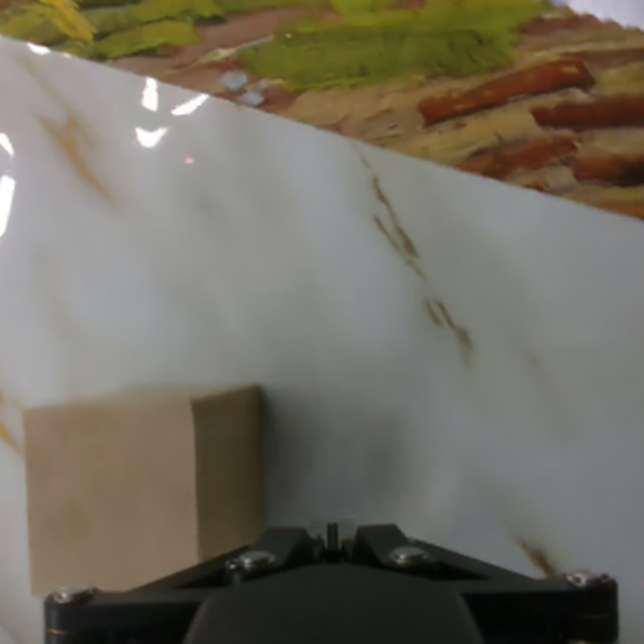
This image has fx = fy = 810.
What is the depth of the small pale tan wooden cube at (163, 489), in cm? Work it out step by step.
Physical size ≈ 8.0 cm
Edges: (28, 500), (263, 482)
Size in the image = √((263 − 28)² + (500 − 482)²) = 236 px
Distance from the camera = focal length × physical size ÷ size in the image = 810 × 8.0 ÷ 236 = 27.5 cm
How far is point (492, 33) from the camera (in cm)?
28.5
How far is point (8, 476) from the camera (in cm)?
32.8
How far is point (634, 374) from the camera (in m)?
0.273
